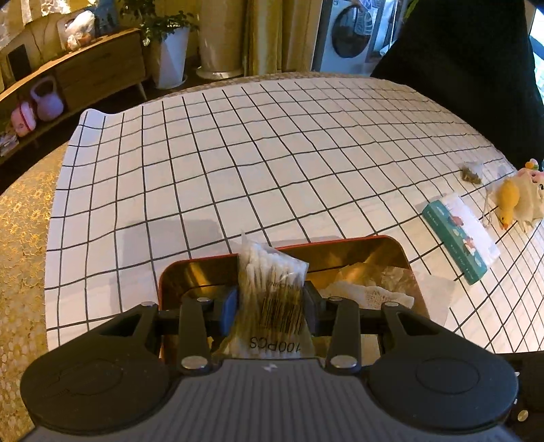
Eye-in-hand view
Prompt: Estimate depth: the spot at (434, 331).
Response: Approximately 65 mm.

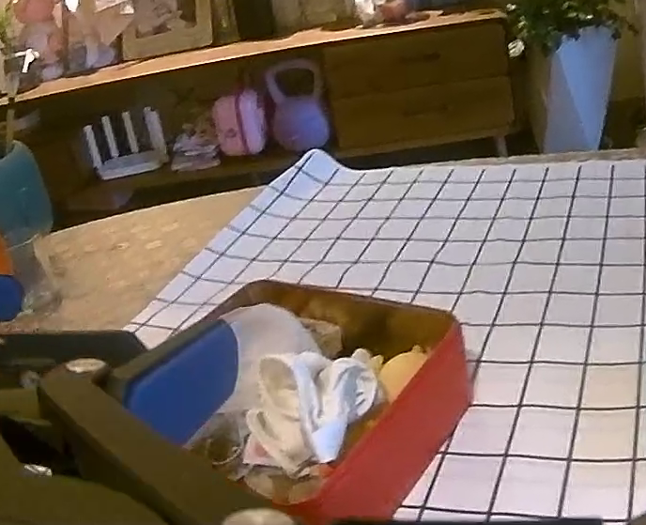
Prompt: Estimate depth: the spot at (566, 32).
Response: Approximately 1693 mm.

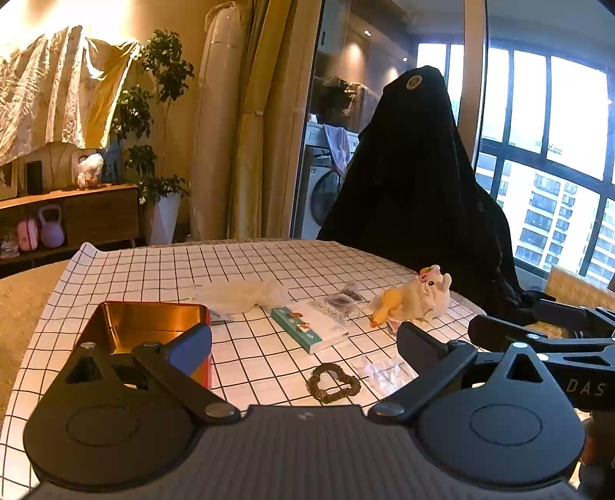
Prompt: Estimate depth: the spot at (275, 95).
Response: Approximately 1627 mm.

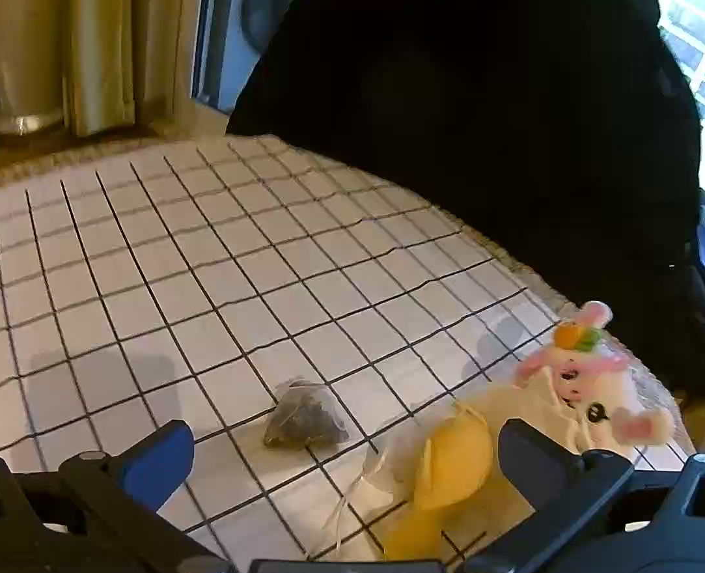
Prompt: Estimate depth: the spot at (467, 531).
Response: Approximately 262 mm.

